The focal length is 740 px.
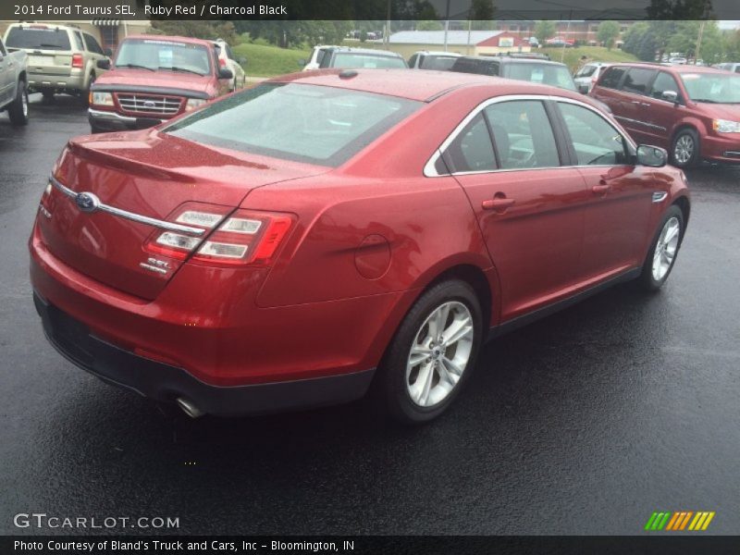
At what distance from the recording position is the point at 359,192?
3100 mm

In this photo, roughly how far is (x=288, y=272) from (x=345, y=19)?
79.4 meters

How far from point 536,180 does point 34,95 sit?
20634 millimetres

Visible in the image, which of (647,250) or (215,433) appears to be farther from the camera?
(647,250)

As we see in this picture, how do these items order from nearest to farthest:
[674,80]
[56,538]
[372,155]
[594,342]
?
[56,538] → [372,155] → [594,342] → [674,80]

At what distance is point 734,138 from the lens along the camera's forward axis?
12.3 meters

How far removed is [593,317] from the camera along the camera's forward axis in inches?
212

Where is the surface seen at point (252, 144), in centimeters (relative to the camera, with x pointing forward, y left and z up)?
(352, 56, 63)

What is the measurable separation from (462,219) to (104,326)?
5.47 ft

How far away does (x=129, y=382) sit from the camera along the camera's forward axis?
299 cm

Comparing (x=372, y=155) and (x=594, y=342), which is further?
(x=594, y=342)

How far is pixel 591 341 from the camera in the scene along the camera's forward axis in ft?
16.1

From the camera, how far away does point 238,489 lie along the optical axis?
3.05 meters

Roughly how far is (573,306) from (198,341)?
3560 mm

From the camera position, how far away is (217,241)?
2768mm

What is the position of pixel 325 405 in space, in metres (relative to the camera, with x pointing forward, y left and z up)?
(3.17, 0.19, -0.55)

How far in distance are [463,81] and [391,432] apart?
194 cm

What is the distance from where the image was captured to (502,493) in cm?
316

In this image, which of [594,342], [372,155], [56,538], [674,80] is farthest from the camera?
[674,80]

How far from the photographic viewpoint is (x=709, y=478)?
3363 mm

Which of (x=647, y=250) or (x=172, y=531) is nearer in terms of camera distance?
(x=172, y=531)

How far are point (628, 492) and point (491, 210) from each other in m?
1.45

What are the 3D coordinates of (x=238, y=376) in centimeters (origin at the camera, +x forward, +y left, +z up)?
(285, 51, -38)
